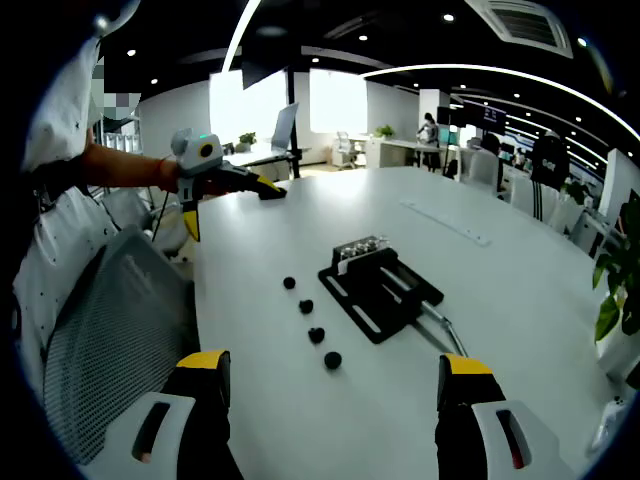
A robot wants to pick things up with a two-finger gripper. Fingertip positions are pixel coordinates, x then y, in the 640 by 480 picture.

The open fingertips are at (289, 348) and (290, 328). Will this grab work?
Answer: No

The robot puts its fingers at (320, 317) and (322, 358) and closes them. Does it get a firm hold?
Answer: No

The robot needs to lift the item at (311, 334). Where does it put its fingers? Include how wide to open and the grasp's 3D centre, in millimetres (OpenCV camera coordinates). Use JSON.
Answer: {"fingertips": [[315, 349], [316, 325]], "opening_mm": 35, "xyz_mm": [-15, 96, 239]}

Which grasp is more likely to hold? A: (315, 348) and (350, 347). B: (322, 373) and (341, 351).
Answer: B

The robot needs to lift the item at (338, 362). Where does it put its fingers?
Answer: [[314, 362], [351, 362]]

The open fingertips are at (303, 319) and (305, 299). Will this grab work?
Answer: Yes

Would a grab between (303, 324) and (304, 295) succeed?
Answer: Yes

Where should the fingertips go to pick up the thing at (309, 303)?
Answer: [[305, 320], [306, 298]]

